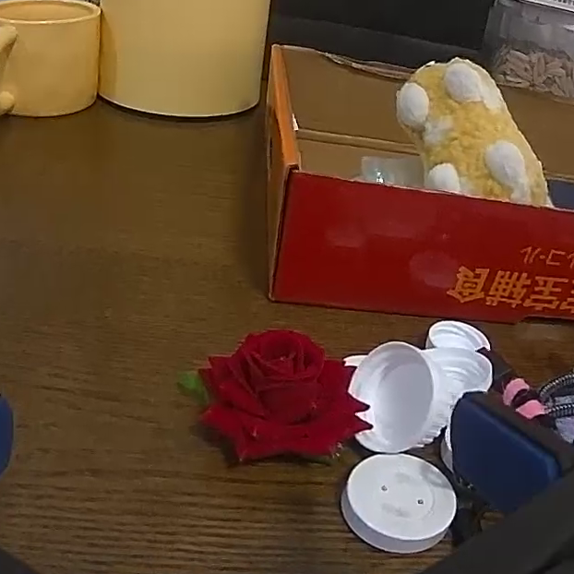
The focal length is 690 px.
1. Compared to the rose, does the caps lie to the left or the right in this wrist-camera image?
right
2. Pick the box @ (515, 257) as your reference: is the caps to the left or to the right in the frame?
left
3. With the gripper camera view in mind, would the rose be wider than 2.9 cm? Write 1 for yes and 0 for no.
1
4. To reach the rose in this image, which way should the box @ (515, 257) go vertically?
down
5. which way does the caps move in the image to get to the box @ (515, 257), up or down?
up
